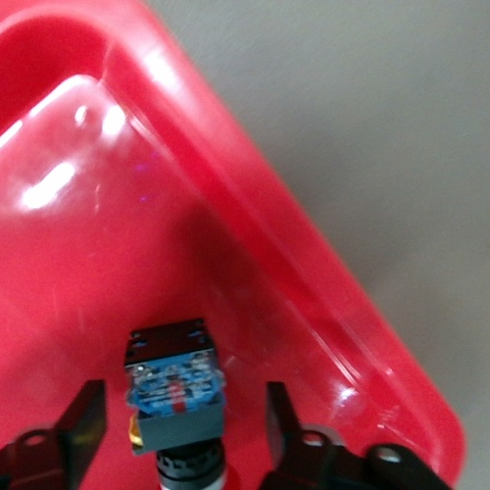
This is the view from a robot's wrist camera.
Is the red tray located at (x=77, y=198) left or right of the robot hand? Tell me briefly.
Easy: left.
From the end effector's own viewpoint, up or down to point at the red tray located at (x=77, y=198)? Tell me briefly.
Direction: up.
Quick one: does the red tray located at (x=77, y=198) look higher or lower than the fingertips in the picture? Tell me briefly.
The red tray located at (x=77, y=198) is higher in the picture.
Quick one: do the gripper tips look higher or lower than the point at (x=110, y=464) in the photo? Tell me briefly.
In the photo, the gripper tips appear higher than the point at (x=110, y=464).
